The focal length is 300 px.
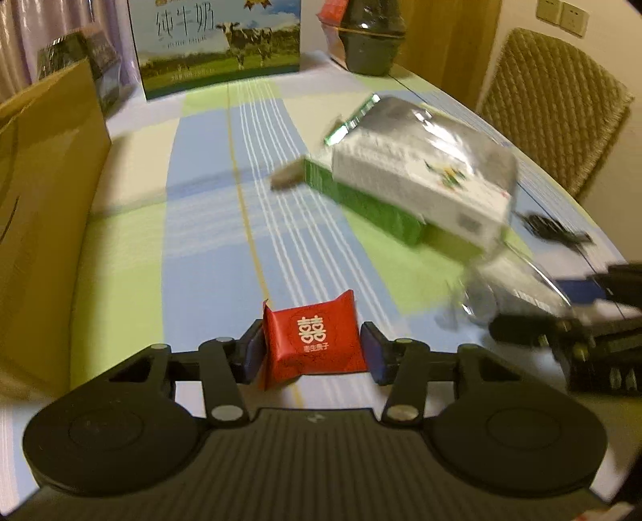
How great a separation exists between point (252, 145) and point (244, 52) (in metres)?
0.24

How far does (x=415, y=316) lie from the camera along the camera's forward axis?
0.18m

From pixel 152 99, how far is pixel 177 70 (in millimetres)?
65

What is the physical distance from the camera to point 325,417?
0.198 feet

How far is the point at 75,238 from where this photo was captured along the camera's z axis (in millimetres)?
191

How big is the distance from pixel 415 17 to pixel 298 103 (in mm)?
517

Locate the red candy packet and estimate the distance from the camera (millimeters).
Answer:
(315, 340), 141 millimeters

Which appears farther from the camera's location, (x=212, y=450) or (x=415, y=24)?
(x=415, y=24)

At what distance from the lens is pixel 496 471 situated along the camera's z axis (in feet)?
0.12

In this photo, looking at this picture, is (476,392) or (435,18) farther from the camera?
(435,18)

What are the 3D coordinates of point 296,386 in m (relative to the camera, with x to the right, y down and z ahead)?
(-0.010, 0.068, 0.144)

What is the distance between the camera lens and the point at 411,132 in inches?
9.16

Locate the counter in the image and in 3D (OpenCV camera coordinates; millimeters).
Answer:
[208,256], at (-76, 1, 203)

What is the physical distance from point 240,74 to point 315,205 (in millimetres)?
342

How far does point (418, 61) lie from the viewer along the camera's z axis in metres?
0.66

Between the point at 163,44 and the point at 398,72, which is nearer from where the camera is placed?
the point at 163,44

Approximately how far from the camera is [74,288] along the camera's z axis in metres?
0.17

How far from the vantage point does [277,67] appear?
436 mm

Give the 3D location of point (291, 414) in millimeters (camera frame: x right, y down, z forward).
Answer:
(-6, 36, 61)
